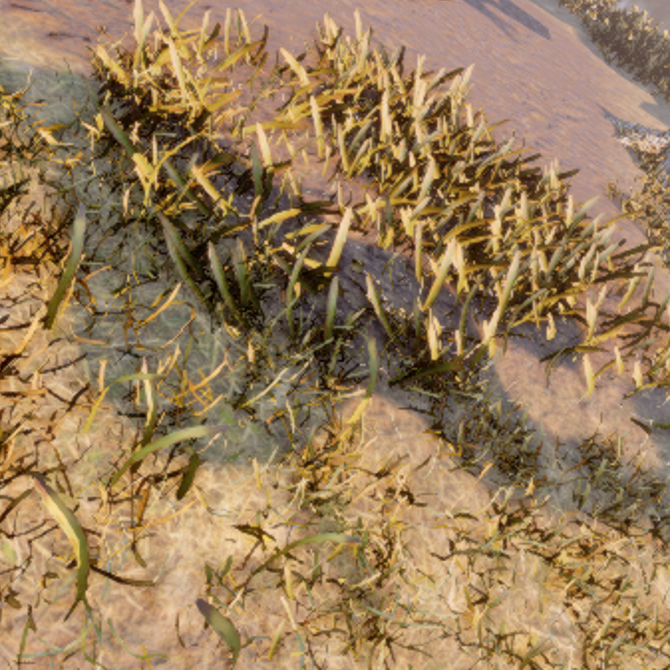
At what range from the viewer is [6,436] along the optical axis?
3307mm

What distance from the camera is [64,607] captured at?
3.16m

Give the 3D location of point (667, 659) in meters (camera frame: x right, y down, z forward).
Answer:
(2.56, 2.50, 4.77)

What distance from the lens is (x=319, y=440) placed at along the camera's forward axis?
4.73 metres

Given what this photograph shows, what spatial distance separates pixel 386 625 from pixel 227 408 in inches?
70.6

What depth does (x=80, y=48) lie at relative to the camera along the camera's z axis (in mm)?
6872

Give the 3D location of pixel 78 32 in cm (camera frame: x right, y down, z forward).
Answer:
(-279, -328, 711)

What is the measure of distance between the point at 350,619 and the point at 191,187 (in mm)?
4077

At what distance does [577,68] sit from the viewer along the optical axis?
63.2 feet

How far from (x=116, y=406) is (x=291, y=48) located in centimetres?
705

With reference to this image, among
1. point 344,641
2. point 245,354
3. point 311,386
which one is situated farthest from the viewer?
point 311,386

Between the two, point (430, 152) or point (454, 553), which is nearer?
point (454, 553)

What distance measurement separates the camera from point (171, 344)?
183 inches

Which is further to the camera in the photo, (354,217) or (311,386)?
(354,217)

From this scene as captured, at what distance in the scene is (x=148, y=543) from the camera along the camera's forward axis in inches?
141

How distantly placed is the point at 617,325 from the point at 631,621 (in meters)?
3.90

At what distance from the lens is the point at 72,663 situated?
3.01m

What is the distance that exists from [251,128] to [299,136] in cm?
90

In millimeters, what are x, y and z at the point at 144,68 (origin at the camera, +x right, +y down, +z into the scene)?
(-1988, -2770, 6797)

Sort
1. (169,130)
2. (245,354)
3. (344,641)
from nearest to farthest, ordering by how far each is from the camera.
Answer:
(344,641) → (245,354) → (169,130)

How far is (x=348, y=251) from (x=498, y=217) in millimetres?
1969

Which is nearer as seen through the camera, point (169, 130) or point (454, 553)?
point (454, 553)

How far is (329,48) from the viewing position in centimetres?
908
